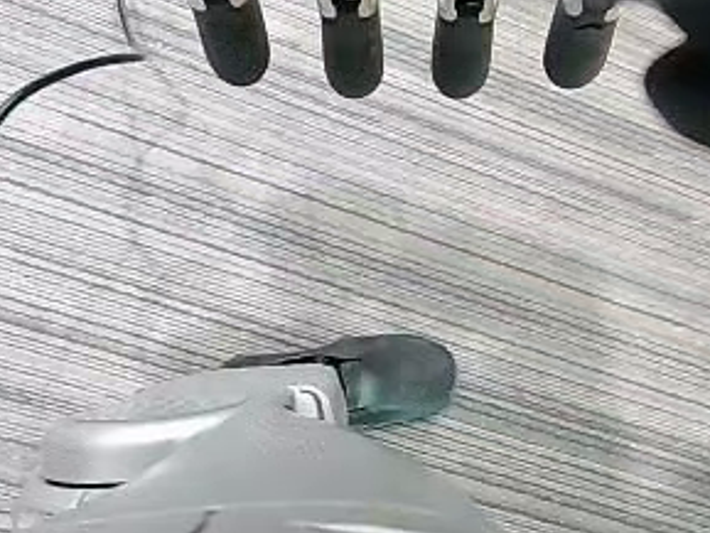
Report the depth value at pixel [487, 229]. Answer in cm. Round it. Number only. 59
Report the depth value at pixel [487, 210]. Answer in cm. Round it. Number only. 60
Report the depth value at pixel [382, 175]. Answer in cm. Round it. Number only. 59
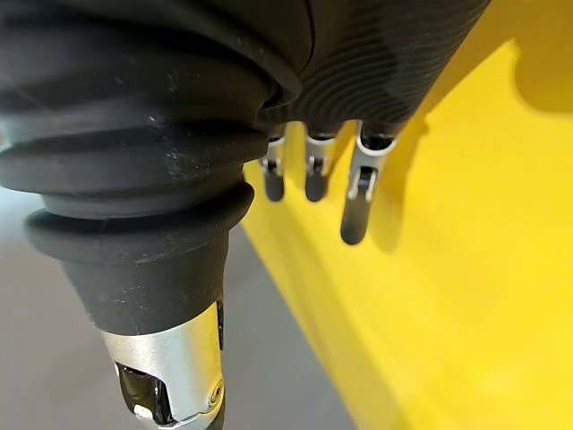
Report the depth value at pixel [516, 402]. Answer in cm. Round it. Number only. 13
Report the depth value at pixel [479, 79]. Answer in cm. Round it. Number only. 10
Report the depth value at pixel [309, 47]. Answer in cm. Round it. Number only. 6
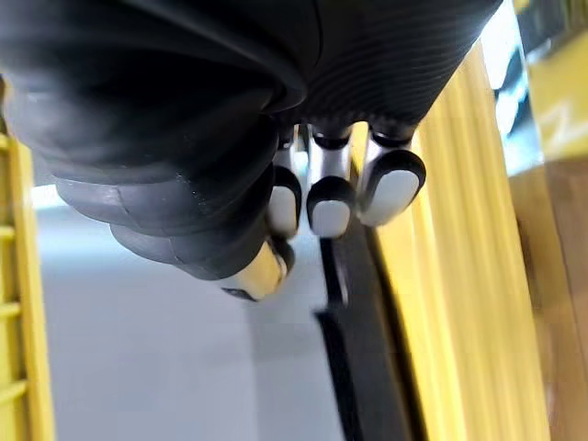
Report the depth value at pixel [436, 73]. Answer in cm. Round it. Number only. 7
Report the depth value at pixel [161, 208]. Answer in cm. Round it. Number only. 6
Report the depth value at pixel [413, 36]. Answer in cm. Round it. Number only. 6
